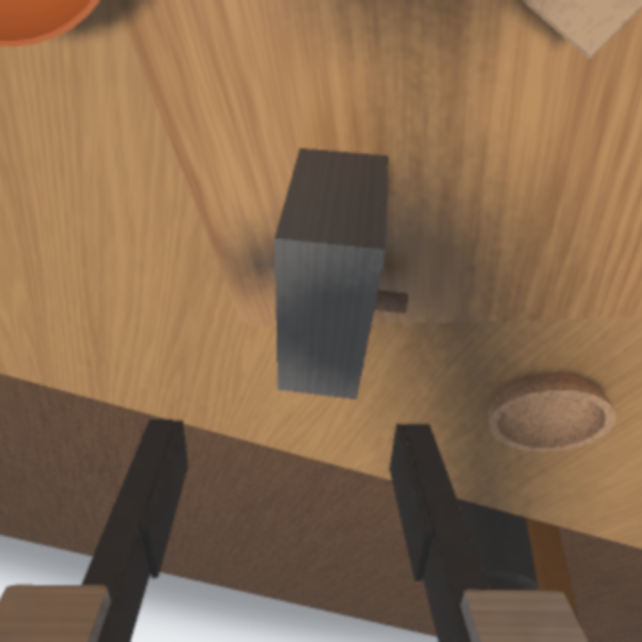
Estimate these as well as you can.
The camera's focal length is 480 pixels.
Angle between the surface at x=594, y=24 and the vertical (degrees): 90
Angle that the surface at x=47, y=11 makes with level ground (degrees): 58
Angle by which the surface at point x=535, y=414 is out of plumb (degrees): 89
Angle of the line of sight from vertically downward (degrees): 47
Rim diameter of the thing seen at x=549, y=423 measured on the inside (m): 0.055
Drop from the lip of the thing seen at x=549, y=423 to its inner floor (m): 0.013
